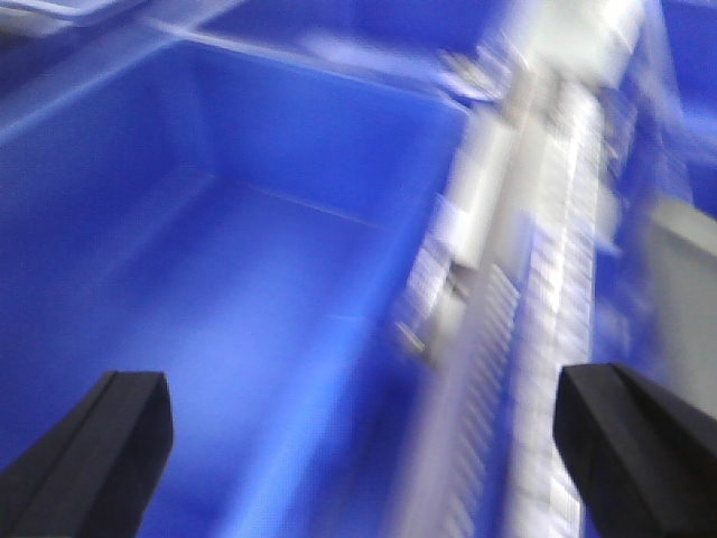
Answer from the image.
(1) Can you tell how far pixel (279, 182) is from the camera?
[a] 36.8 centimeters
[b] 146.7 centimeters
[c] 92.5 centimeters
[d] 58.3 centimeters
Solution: d
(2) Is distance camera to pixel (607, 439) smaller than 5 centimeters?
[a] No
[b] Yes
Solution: a
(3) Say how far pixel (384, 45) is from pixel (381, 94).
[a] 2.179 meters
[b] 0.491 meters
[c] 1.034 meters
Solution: b
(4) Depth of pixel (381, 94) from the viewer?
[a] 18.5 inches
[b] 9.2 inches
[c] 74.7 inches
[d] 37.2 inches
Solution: a
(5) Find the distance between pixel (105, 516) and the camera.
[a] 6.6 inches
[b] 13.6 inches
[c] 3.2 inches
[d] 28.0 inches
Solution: c
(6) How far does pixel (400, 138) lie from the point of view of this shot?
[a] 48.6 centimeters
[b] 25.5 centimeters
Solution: a
